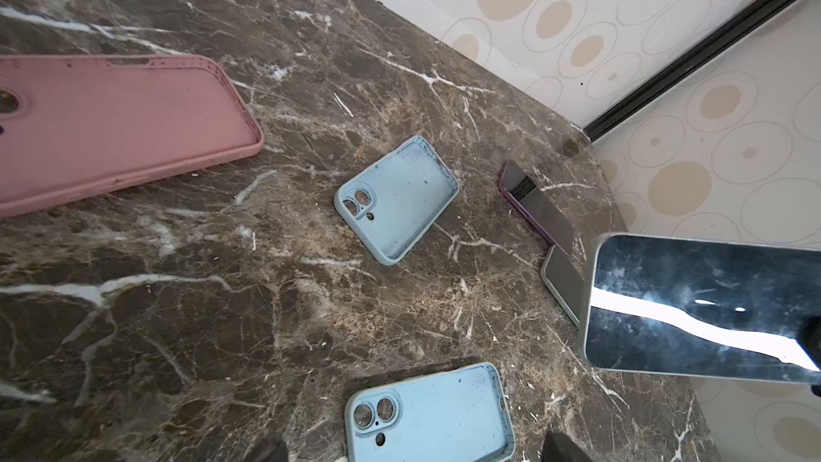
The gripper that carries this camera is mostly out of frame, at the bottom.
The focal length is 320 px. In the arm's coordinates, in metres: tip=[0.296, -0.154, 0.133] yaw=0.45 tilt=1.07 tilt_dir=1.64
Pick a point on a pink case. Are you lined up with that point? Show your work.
Pink case: at (99, 131)
Where the gripper would land, going straight down: (288, 456)
Offset right in the picture ≈ -0.134 m
Offset up in the picture ≈ 0.154 m
Picture right, in the arm's axes = (cos(yaw), sin(yaw)) = (cos(0.45), sin(0.45)) = (0.900, 0.435)
Picture up, in the arm's axes = (-sin(yaw), cos(yaw)) = (-0.435, 0.900)
Move = offset right × picture right + offset up × picture up = -0.134 × (0.900, 0.435) + 0.154 × (-0.435, 0.900) = (-0.188, 0.080) m
Target = tip + move = (0.296, -0.154) + (-0.188, 0.080) = (0.108, -0.074) m
Distance to move = √((-0.188)² + 0.080²) = 0.204 m
Lined up (within 0.02 m)? 0.204 ≥ 0.02, so no
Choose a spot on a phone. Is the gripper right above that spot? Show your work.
Phone: at (715, 306)
Where the gripper would land, going straight down: (288, 456)
Offset right in the picture ≈ 0.166 m
Offset up in the picture ≈ 0.065 m
Picture right, in the arm's axes = (cos(yaw), sin(yaw)) = (cos(0.45), sin(0.45)) = (0.900, 0.435)
Picture up, in the arm's axes = (-sin(yaw), cos(yaw)) = (-0.435, 0.900)
Move = offset right × picture right + offset up × picture up = 0.166 × (0.900, 0.435) + 0.065 × (-0.435, 0.900) = (0.121, 0.131) m
Target = tip + move = (0.296, -0.154) + (0.121, 0.131) = (0.417, -0.023) m
Distance to move = √(0.121² + 0.131²) = 0.178 m
Lined up (within 0.02 m)? 0.178 ≥ 0.02, so no
